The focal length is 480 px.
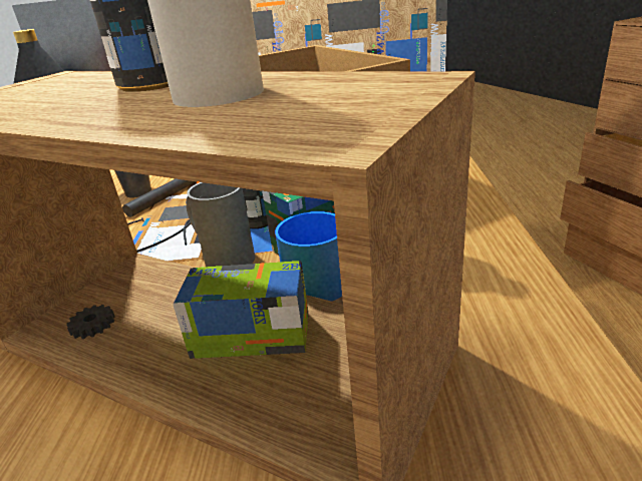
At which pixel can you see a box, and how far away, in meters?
(243, 310), 0.452 meters

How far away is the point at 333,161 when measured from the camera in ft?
0.718

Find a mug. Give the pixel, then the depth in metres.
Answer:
(221, 223), 0.615 metres

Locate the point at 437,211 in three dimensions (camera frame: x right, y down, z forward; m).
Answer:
(0.080, -0.020, 0.327)

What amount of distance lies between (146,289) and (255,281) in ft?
0.685

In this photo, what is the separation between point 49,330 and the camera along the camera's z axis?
1.807 feet

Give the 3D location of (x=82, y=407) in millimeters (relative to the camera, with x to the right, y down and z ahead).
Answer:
(-233, 163, 466)

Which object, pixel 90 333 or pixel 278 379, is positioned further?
pixel 90 333

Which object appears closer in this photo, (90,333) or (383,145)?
(383,145)

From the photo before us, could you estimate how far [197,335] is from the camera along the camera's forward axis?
469mm

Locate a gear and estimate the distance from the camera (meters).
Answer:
(90, 322), 0.540 meters

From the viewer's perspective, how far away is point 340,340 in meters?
0.489

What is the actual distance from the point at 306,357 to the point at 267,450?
0.107 meters

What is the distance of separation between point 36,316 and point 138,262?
14.3 cm

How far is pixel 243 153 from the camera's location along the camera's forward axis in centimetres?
24.1

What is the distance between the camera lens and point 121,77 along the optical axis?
0.410m

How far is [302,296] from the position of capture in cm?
48.5

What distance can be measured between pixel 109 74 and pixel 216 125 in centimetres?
30.2

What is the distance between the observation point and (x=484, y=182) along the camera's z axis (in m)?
0.831

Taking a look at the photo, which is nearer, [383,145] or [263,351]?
[383,145]
